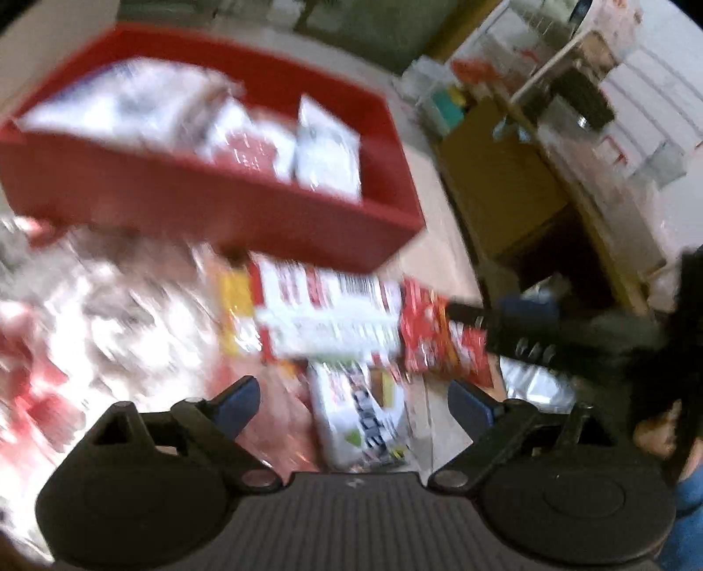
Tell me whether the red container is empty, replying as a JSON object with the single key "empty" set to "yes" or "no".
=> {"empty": "no"}
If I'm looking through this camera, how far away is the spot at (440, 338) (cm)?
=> 24.7
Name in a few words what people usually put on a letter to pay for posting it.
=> a postage stamp
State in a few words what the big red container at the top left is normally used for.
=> holding or storing items
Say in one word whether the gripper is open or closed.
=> open
